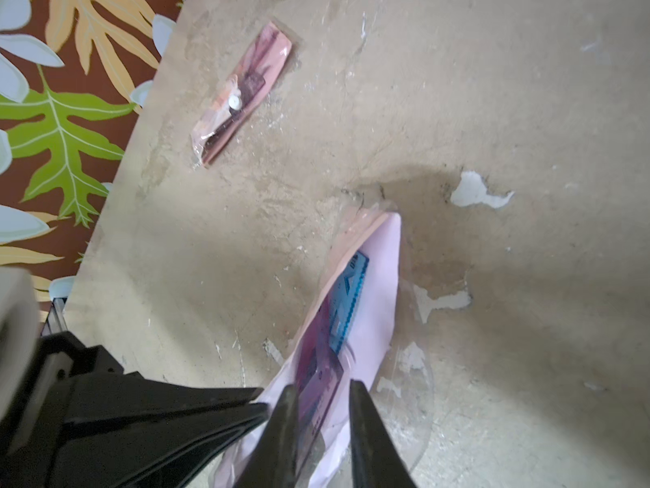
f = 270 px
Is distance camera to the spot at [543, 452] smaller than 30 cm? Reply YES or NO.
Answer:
YES.
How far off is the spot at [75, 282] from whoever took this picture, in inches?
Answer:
About 19.2 in.
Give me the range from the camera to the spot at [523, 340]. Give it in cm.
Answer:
About 13.7 cm.
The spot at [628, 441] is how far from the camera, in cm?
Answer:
About 11.4 cm.
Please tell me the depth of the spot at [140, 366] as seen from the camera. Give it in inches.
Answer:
About 12.5 in.
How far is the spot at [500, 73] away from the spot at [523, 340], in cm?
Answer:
About 14.6 cm.
